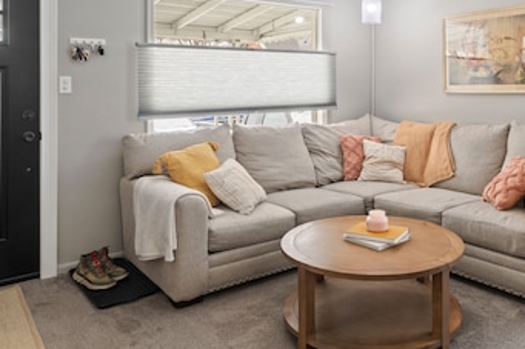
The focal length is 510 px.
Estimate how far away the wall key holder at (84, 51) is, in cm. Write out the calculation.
Opposite edges: (68, 49), (106, 51)
Real size ≈ 26.2 cm
Size in the image = sqrt((106 - 68)^2 + (51 - 49)^2) = 38 px
Depth = focal length * real size / size in the image = 510 * 26.2 / 38 = 351.6 cm
